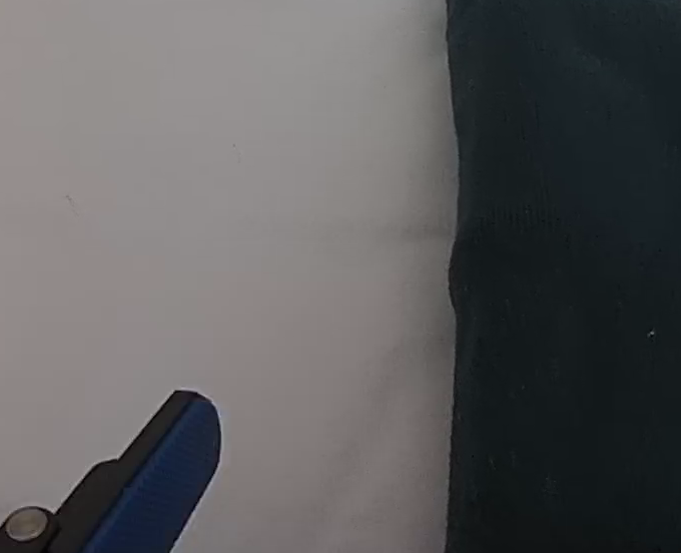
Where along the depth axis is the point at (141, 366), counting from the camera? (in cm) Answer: Somewhere near 19.3 centimeters.
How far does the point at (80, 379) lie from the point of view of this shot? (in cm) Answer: Around 19.4 centimeters.
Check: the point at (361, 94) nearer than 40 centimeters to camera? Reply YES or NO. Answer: YES
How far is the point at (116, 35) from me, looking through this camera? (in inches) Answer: I'd say 11.5 inches.
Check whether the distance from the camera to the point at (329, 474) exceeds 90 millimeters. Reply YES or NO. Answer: YES
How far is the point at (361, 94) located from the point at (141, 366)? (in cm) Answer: Looks like 13.3 centimeters.
